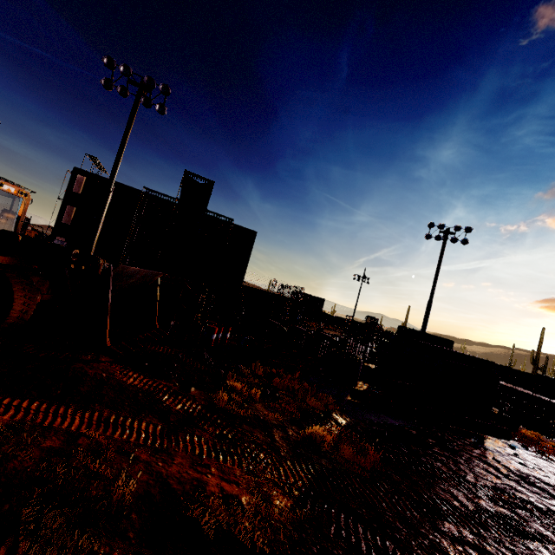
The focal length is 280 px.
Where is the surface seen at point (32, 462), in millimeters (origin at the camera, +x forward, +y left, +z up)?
(3777, 3335, -2520)

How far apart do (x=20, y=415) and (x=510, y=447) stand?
48.4 ft

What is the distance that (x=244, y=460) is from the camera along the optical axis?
17.1ft

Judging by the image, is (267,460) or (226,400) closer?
(267,460)

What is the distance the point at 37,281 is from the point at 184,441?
7.52 metres

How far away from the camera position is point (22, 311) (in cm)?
755

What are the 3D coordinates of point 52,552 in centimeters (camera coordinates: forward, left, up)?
(273, 221, -271)

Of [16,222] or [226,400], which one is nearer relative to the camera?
[226,400]

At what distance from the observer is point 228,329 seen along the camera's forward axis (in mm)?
14719

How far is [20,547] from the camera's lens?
2.77 metres

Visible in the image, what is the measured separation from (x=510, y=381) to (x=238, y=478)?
47.3 meters

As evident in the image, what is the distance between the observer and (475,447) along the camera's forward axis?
31.1 ft

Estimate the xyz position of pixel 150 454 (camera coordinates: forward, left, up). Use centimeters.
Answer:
(467, 214, -299)

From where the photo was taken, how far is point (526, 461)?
9.27m

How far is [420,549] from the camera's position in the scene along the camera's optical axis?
426 centimetres

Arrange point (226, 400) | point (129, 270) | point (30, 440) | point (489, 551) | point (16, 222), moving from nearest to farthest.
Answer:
point (30, 440), point (489, 551), point (226, 400), point (129, 270), point (16, 222)

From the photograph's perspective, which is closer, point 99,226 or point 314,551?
point 314,551

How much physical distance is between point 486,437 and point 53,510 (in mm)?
13597

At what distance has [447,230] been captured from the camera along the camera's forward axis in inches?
811

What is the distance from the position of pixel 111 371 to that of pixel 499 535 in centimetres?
878

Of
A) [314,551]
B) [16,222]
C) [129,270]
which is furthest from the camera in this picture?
[16,222]

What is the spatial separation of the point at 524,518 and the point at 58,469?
29.0 ft

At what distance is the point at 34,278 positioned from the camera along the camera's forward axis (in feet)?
28.6
